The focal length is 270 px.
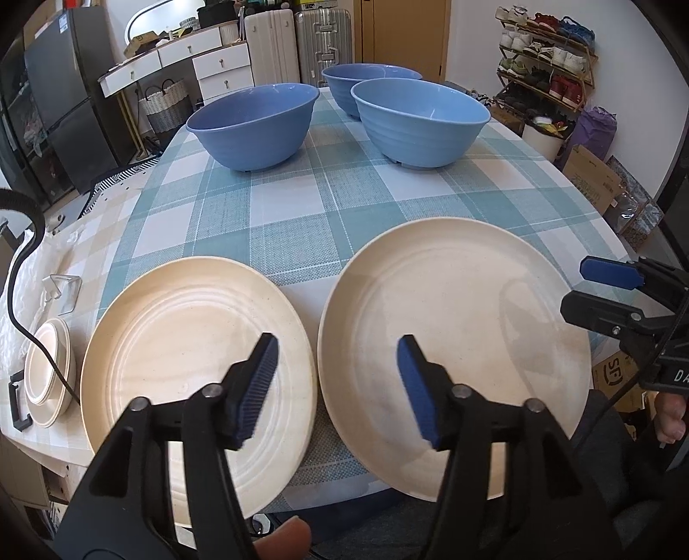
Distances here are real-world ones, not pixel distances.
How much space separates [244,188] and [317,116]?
28.6 centimetres

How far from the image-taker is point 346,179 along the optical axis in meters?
0.35

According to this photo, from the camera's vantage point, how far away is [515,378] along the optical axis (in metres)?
0.17

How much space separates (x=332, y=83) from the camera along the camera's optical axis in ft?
1.38

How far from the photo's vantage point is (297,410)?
0.16 metres

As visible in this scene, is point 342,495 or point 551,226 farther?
point 551,226

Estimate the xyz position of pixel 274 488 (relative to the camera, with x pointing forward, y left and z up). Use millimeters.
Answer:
(115, 38, -131)

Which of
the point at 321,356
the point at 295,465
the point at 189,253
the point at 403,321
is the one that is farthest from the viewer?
the point at 189,253

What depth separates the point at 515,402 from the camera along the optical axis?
154 millimetres

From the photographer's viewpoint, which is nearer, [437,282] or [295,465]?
[295,465]

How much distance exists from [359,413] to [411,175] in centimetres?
31.5

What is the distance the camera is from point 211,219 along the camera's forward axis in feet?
1.02

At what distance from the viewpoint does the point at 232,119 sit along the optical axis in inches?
15.13

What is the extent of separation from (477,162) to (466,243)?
0.24 metres

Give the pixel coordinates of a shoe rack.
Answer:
(547, 56)

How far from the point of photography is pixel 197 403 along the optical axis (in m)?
0.07

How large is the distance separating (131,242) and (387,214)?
14.25 inches

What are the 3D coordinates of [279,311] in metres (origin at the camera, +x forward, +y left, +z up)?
(0.199, 0.045, -0.032)

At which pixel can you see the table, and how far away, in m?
(276, 216), 0.308 m
